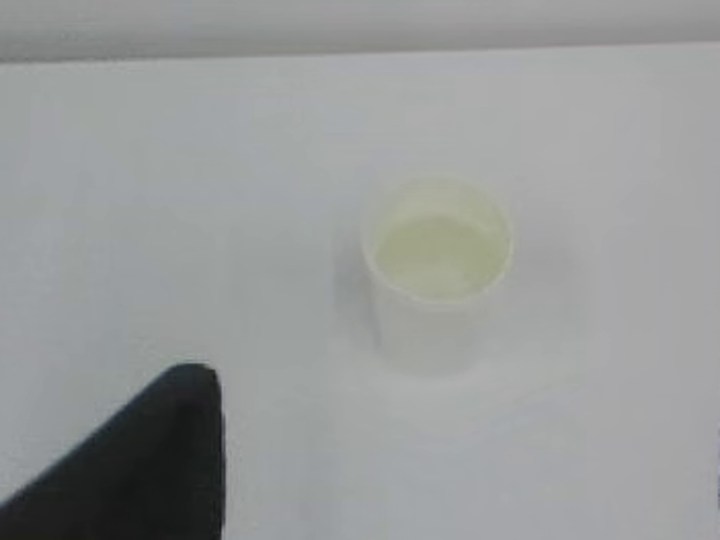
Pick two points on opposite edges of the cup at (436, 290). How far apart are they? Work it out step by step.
True size: about 9.6 cm
Edge pixels: (436, 177), (436, 372)
Apparent size = 372 - 177 = 195 px
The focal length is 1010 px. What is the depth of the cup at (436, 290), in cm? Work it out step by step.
Distance from the camera = focal length * true size / apparent size = 1010 * 9.6 / 195 = 49.7 cm
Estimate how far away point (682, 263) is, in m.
0.561
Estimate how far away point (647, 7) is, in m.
0.680
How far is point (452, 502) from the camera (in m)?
0.463
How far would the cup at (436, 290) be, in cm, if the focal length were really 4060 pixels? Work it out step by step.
Distance from the camera = focal length * true size / apparent size = 4060 * 9.6 / 195 = 199.9 cm
